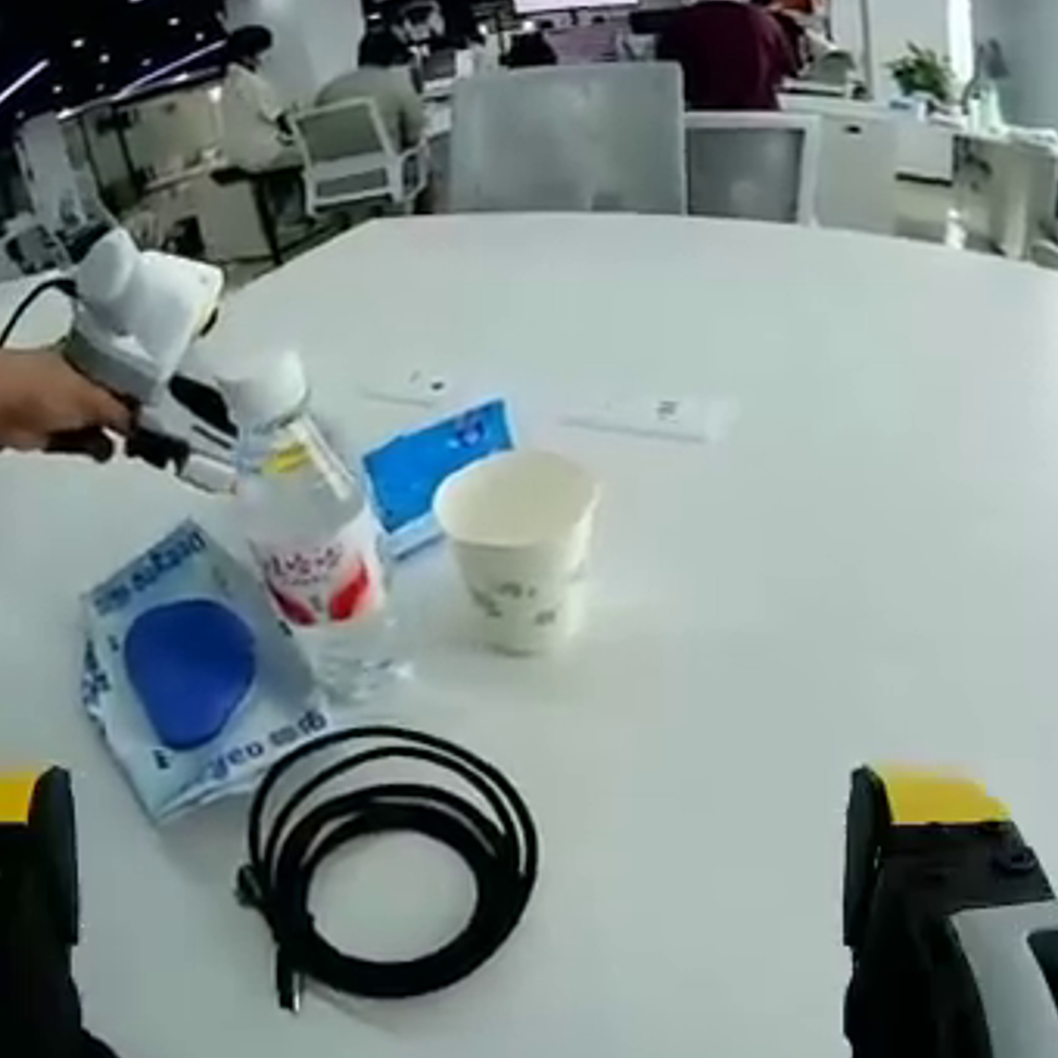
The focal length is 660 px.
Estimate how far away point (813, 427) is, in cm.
44.5
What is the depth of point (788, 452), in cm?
42.5
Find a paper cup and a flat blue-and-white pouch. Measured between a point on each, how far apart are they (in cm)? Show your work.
Paper cup: pixel (518, 549), depth ≈ 28.1 cm
Flat blue-and-white pouch: pixel (191, 679), depth ≈ 34.1 cm
Difference across the image ≈ 19.2 cm
Depth difference = 34.1 - 28.1 = 6.0 cm
Distance = √(difference across the image² + depth difference²) = √(19.2² + 6.0²) = 20.1 cm
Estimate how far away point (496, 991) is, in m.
0.198
